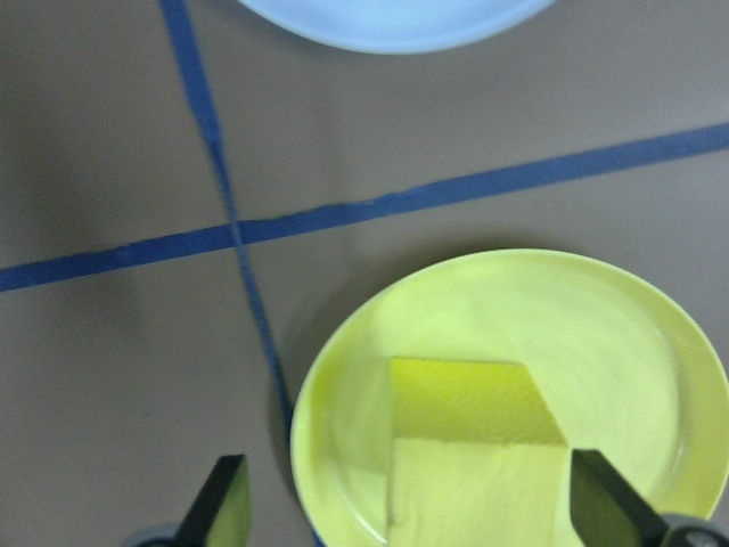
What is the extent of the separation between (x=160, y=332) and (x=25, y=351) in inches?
2.60

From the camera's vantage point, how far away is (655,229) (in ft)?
0.717

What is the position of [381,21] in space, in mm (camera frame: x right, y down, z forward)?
(4, -93, 195)

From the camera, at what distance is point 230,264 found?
0.229m

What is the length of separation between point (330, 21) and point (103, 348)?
0.574 feet

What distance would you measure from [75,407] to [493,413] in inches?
7.71

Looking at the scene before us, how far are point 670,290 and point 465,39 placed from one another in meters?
0.136

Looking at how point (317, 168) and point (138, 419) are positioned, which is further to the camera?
point (138, 419)

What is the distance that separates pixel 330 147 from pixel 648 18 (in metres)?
0.129

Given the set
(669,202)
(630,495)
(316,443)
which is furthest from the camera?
(316,443)

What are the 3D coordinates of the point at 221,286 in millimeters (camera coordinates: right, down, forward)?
(-65, 6, 232)

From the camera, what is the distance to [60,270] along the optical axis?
0.764 feet

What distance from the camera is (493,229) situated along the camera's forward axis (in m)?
0.221

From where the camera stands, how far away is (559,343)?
0.229 m

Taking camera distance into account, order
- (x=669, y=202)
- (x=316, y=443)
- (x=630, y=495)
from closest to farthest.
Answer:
(x=630, y=495) < (x=669, y=202) < (x=316, y=443)

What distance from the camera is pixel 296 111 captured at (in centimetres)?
21.0

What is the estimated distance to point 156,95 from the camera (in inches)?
8.29

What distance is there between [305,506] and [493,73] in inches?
8.01

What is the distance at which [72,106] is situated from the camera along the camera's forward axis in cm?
21.3

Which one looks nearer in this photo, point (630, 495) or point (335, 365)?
point (630, 495)

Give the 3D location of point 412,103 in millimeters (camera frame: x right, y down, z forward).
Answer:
(17, -67, 208)

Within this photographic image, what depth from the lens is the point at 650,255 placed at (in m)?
0.222
